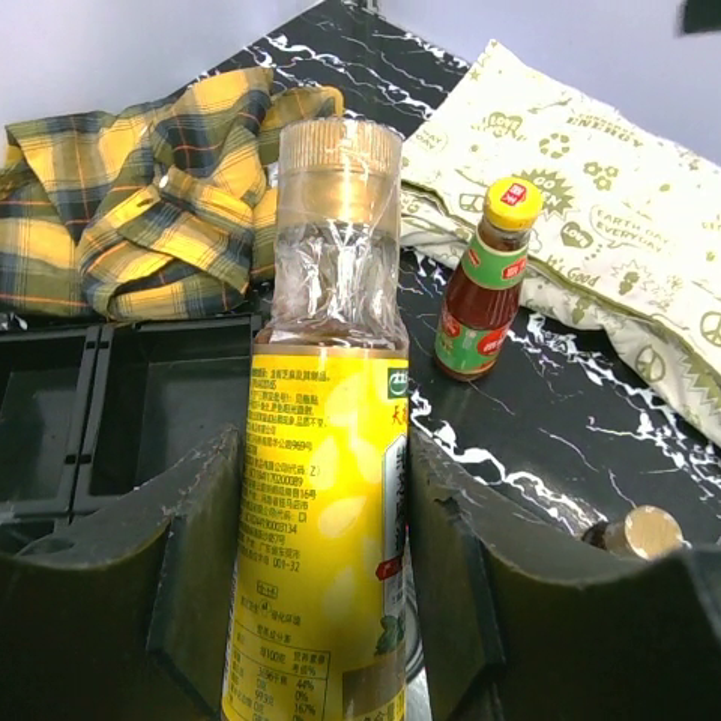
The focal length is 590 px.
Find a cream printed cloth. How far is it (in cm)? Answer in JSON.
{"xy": [658, 251], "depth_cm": 49.8}
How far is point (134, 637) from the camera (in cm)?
6.5
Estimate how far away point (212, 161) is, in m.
0.536
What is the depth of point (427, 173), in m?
0.564
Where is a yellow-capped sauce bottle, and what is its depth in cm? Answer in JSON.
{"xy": [314, 649], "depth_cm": 11.8}
